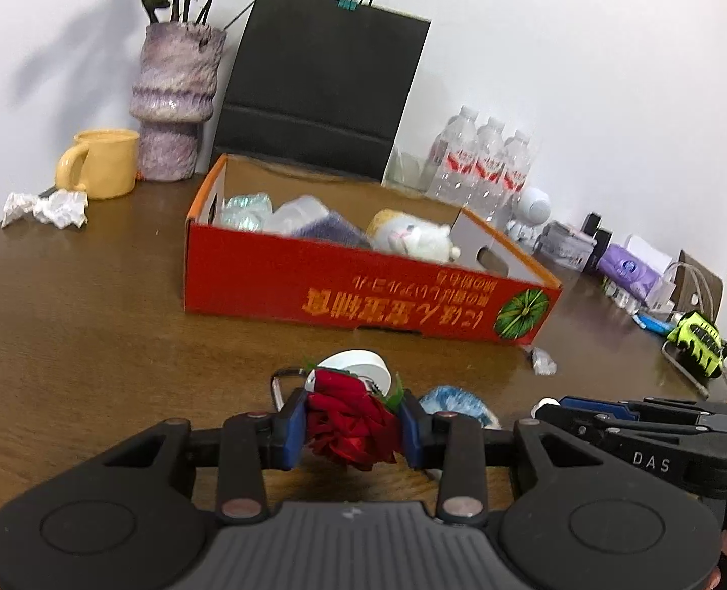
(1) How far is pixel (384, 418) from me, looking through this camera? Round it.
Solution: 13 cm
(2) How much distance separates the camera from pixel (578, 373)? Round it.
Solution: 35 cm
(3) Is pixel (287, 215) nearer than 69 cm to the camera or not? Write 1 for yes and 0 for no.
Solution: 1
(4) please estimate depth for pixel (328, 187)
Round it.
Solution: 46 cm
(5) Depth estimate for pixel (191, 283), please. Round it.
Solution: 24 cm
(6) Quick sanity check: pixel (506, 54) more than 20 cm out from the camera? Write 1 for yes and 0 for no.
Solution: 1
